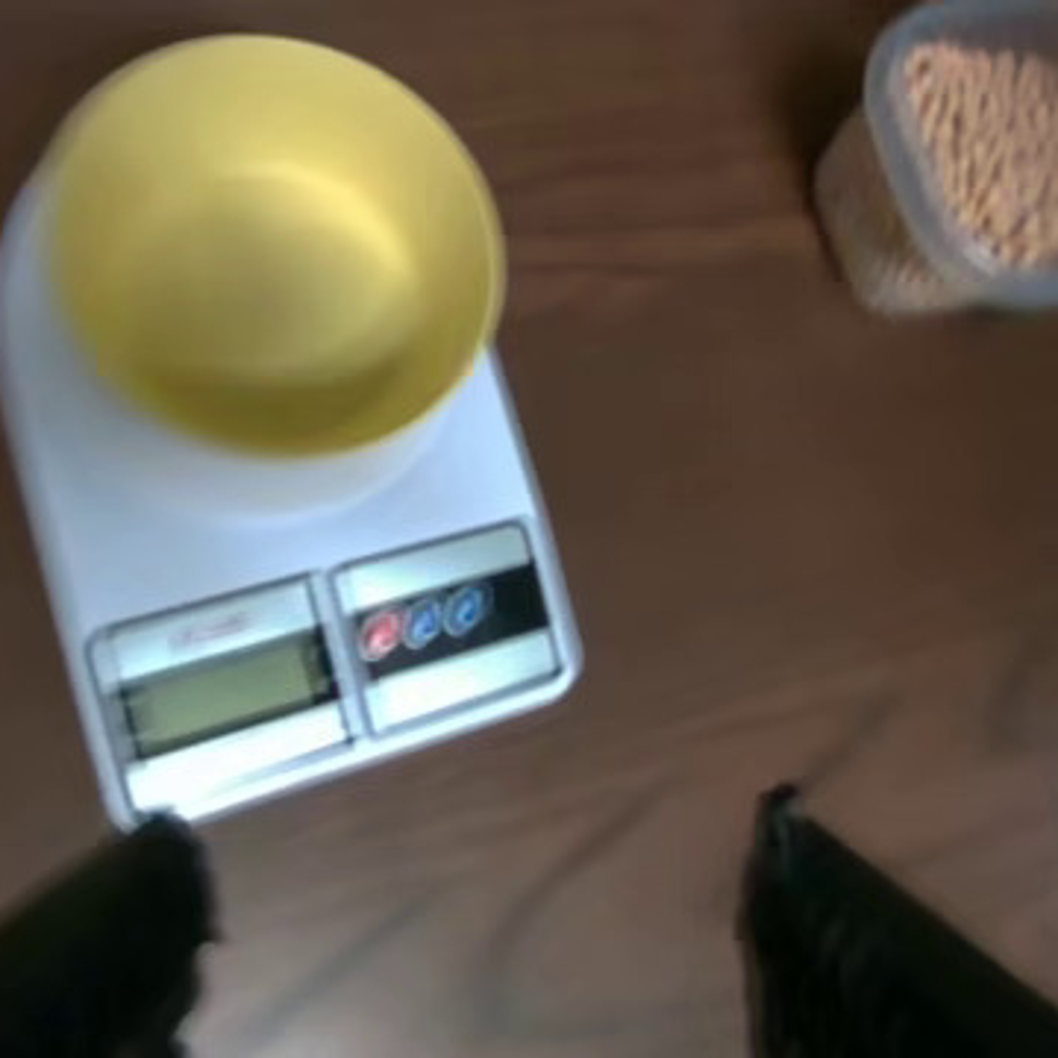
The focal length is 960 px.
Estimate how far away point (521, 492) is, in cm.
32.1
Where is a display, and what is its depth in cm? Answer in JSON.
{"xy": [210, 700], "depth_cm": 28.6}
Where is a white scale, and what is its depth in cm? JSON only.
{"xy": [312, 603], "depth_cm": 29.7}
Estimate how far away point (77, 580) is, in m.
0.277
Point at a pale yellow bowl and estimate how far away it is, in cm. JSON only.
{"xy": [274, 221], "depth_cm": 28.9}
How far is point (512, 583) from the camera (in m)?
0.318
